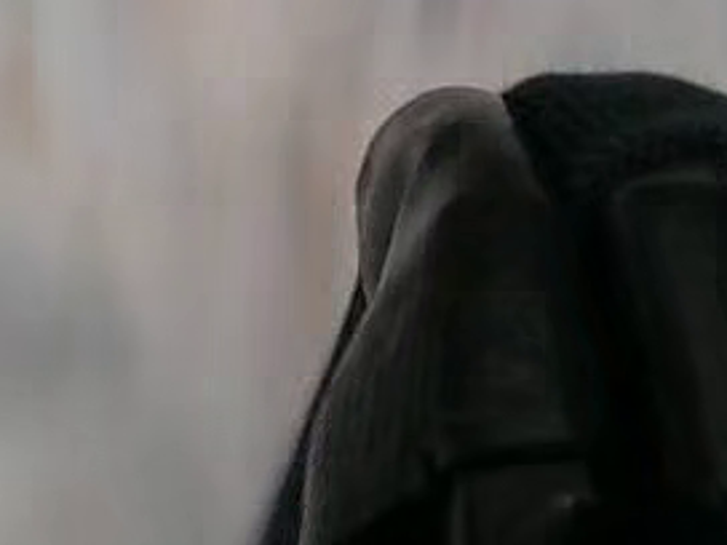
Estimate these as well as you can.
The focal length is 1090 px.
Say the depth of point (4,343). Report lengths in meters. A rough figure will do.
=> 0.72 m
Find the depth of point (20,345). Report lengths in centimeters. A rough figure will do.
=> 71 cm
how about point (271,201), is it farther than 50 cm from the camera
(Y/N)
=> Y
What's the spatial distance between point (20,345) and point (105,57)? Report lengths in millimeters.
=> 206 mm
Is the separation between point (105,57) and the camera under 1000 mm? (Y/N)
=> Y
